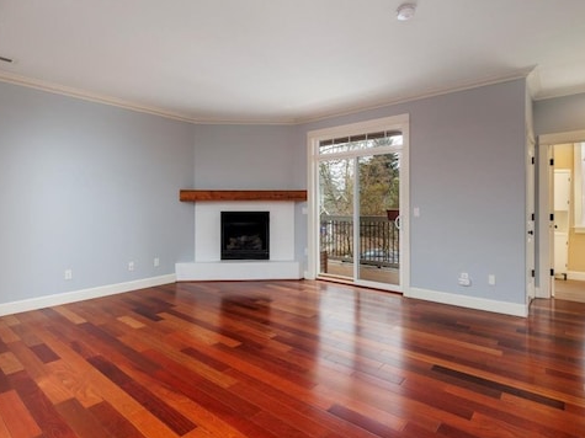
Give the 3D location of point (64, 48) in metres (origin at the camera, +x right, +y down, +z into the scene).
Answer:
(-2.11, -1.57, 3.02)

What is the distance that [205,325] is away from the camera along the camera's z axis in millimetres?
3437

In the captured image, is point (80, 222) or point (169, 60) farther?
point (80, 222)

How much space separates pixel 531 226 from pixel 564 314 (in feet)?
3.44

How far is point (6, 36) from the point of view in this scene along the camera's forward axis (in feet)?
9.10

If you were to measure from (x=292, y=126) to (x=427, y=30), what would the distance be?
10.5ft

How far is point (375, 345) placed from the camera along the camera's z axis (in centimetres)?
301

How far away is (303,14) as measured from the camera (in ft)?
8.33

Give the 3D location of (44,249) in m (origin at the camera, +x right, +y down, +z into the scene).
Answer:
(-2.96, 0.36, 3.95)

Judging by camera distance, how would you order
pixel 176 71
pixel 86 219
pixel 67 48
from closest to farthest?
pixel 67 48
pixel 176 71
pixel 86 219

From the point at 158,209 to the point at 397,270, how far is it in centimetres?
370

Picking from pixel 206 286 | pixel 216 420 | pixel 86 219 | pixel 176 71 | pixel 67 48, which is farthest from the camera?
pixel 206 286

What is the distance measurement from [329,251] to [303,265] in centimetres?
49

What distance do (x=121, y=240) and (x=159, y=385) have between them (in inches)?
115

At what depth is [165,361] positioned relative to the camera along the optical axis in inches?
104

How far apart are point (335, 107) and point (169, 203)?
296 centimetres

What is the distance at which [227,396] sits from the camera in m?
2.17

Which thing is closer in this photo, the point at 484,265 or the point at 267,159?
the point at 484,265

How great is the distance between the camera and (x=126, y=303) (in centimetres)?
416

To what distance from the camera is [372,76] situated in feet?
12.7

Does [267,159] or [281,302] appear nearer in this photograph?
[281,302]

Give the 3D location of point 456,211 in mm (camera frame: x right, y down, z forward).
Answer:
(1995, -101, 4247)

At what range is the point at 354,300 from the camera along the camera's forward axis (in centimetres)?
439
